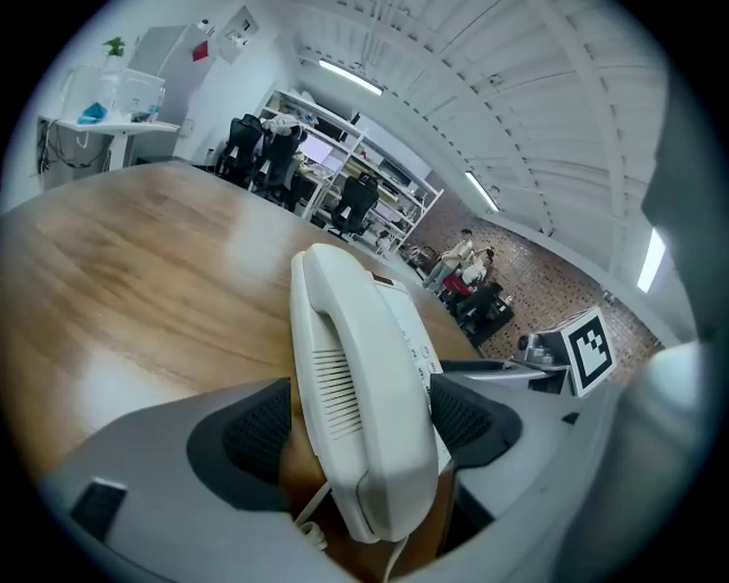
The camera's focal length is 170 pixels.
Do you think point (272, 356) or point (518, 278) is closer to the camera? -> point (272, 356)
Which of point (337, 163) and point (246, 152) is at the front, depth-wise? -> point (246, 152)
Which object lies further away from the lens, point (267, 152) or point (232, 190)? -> point (267, 152)
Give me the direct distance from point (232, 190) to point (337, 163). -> 2.68 meters
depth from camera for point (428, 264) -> 4.84 meters
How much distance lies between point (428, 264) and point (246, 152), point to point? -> 4.86 meters
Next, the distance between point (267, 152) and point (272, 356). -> 2.34 meters
